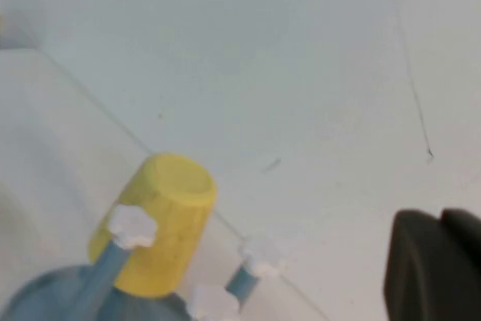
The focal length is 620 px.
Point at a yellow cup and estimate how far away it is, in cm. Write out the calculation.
Position in the image: (171, 187)
Opposite edges: (127, 293), (184, 156)
Apparent size = √((184 − 127)² + (293 − 156)²) = 148 px
Physical size ≈ 10.4 cm
Distance from the camera = focal length × physical size ÷ apparent size = 620 × 10.4 ÷ 148 = 43.6 cm
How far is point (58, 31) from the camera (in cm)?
80.0
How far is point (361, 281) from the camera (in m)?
0.585
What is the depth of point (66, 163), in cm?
62.4
